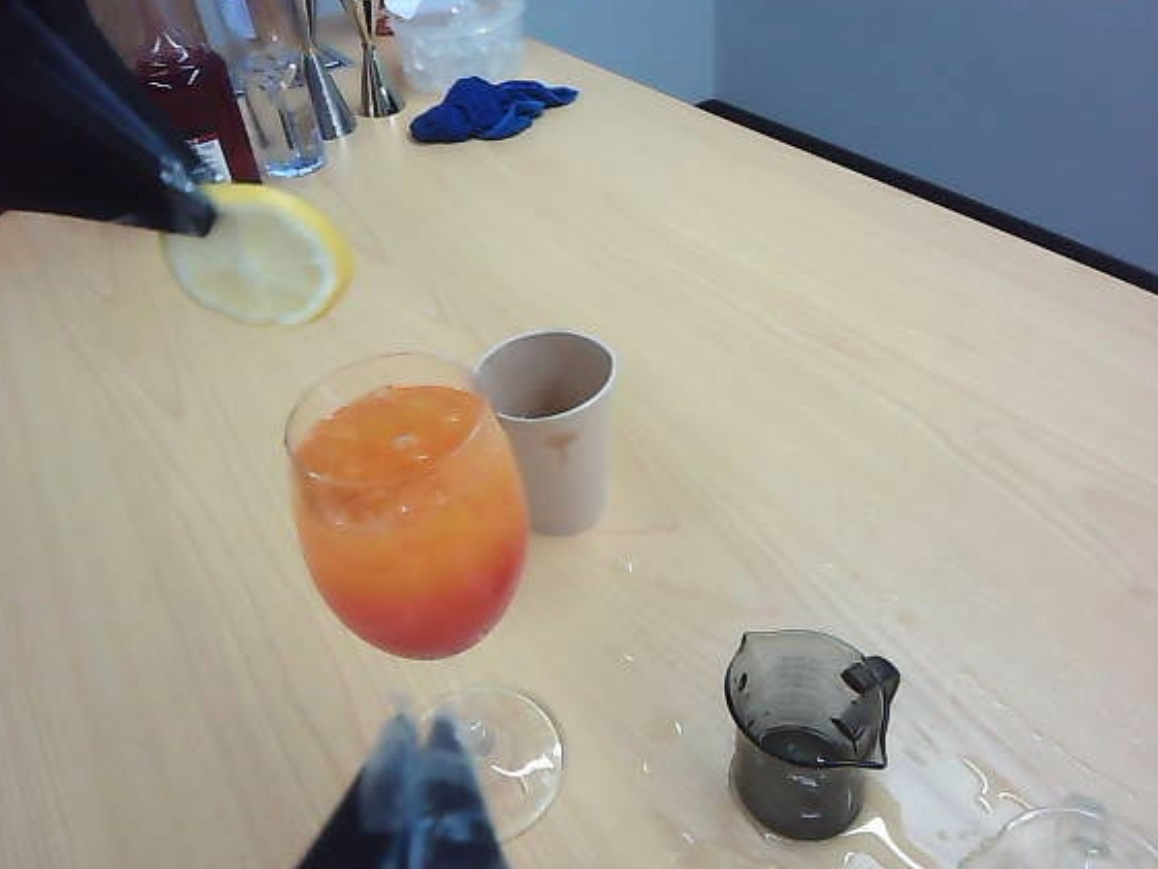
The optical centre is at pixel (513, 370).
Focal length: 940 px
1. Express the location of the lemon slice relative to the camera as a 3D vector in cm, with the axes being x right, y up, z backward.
[-6.6, 3.0, -26.0]
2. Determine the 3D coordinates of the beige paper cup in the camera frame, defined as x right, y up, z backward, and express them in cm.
[1.8, -0.5, -52.0]
